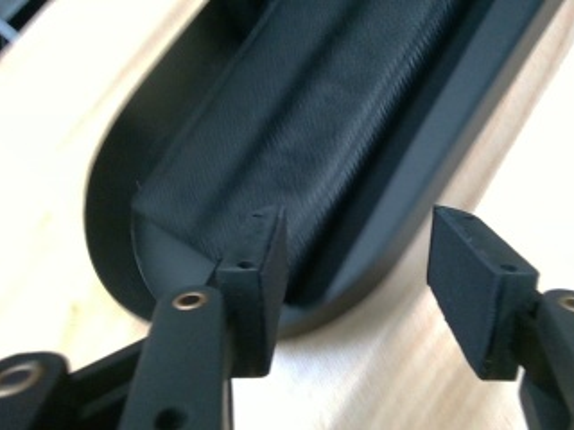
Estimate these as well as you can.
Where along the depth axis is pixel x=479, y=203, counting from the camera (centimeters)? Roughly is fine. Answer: 15 cm
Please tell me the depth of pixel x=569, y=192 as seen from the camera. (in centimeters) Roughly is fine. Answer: 14 cm
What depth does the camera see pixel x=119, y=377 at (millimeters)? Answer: 69 mm
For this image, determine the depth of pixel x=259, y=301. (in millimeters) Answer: 76 mm
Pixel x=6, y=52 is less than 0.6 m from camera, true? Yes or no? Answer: yes
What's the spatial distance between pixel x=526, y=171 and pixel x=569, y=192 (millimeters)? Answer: 17 mm
